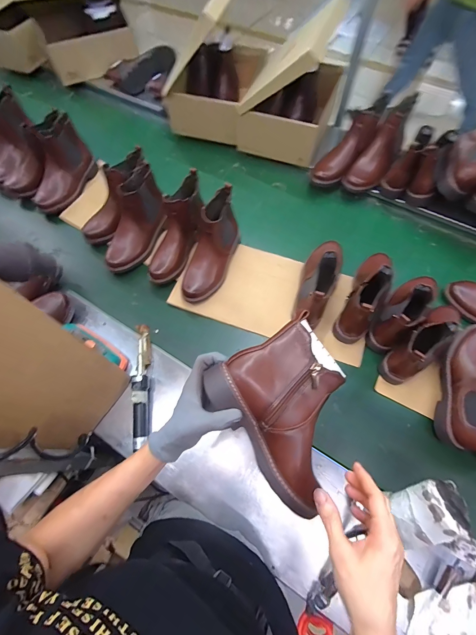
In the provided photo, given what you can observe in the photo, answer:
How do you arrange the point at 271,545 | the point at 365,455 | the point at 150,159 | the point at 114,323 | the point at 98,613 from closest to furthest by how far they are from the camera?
the point at 98,613 → the point at 271,545 → the point at 365,455 → the point at 114,323 → the point at 150,159

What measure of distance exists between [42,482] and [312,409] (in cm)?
60.5

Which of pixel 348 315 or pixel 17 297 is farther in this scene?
pixel 348 315

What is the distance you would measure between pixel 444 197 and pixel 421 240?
0.131 metres

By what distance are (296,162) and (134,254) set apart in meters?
0.641

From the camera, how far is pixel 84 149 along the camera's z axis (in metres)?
0.971

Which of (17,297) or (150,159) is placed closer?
(17,297)

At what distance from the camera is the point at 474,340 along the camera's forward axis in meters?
0.635

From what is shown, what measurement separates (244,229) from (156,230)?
265mm

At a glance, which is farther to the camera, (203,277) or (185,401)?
(203,277)

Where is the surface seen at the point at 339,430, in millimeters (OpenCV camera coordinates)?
(244, 271, 679)

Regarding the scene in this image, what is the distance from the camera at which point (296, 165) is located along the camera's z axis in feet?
3.385

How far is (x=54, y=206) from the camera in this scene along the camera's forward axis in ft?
3.186

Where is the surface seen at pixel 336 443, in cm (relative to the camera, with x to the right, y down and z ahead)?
(23.3, 29.9, 67.1)

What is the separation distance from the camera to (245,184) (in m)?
0.974

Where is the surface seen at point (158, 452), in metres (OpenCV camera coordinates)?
(-0.104, 0.177, 0.372)

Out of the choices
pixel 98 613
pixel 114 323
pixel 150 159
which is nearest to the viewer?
pixel 98 613

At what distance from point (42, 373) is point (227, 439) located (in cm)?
38.7

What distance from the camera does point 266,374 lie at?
363 millimetres

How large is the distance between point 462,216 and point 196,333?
0.827 m

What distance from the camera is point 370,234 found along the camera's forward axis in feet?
2.818

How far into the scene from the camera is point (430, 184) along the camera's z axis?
0.810 m

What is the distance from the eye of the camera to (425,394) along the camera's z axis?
25.33 inches
